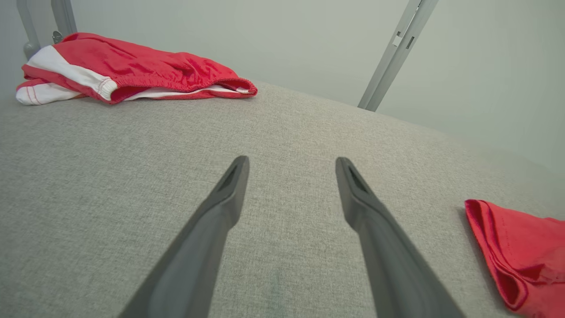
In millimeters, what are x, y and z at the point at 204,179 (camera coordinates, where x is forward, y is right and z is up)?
(199, -73, -26)

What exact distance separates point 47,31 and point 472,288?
44.93 inches

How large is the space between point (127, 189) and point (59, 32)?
88.3 centimetres

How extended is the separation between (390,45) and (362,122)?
415 millimetres

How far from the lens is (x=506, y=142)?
2.593 feet

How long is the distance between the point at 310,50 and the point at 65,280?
2.289ft

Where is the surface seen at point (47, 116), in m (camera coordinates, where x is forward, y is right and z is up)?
(0.218, -0.254, 0.039)

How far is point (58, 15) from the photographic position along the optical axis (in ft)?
2.06

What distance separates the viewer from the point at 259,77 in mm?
716

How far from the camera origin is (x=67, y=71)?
23.8cm

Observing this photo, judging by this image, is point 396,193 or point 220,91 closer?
point 396,193

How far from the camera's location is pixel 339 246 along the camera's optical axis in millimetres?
182

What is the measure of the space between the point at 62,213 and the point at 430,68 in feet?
2.85

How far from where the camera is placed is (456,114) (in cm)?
74.6

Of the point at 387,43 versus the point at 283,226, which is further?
the point at 387,43

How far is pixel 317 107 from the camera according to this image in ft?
1.24

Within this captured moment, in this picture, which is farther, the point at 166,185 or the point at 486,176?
the point at 486,176

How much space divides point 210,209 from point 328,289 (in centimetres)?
13.1

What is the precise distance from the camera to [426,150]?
13.66 inches

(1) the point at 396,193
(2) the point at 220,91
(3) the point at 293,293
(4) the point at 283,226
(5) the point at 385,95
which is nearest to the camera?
(3) the point at 293,293

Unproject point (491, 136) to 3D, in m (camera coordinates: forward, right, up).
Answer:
(0.783, 0.791, 0.060)

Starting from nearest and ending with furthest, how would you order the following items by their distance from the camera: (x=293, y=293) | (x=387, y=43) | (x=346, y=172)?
(x=346, y=172)
(x=293, y=293)
(x=387, y=43)

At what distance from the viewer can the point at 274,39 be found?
645mm
